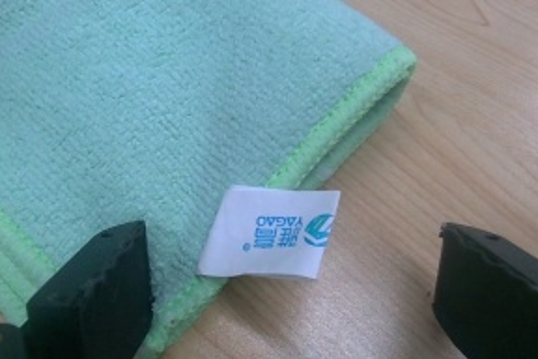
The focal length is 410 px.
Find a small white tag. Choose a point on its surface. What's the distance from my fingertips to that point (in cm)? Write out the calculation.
Where the fingertips would meet: at (291, 247), depth ~ 11.2 cm
Small white tag: at (271, 227), depth ~ 8.5 cm
Ahead = object depth - fingertip depth = 8.5 - 11.2 = -2.7 cm
Right of the fingertips ~ -0.6 cm
Down from the fingertips ~ -0.6 cm
Distance = sqrt(ahead**2 + right**2 + down**2) = sqrt((-2.7)**2 + (-0.6)**2 + (-0.6)**2) = 2.8 cm
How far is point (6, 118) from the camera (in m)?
0.104
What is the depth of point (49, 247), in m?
0.093
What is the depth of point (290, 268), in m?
0.084
